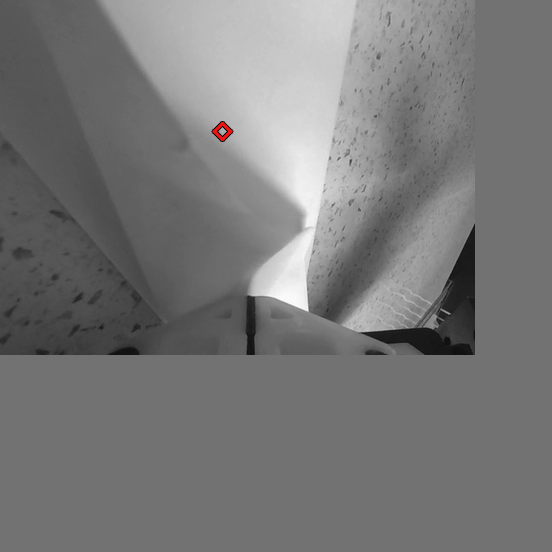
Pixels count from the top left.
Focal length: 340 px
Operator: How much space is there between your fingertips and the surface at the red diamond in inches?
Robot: 2.1
